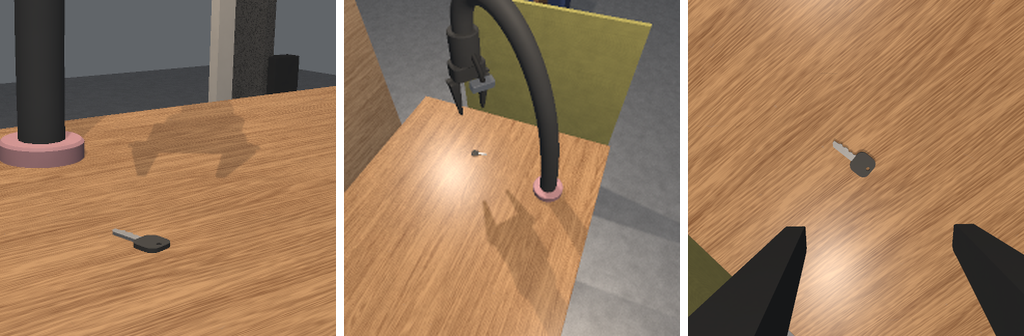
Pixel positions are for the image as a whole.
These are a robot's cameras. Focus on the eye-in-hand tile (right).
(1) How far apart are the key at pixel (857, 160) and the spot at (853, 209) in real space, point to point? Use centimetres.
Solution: Straight line: 5.6 centimetres.
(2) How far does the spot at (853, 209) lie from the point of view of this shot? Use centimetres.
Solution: 33.1 centimetres.
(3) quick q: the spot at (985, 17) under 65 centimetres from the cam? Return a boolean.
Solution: true
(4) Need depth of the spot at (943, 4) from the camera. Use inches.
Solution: Roughly 11.3 inches from the viewpoint.
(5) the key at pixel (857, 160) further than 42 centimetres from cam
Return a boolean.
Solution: false
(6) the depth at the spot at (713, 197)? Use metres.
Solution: 0.324 metres, roughly.
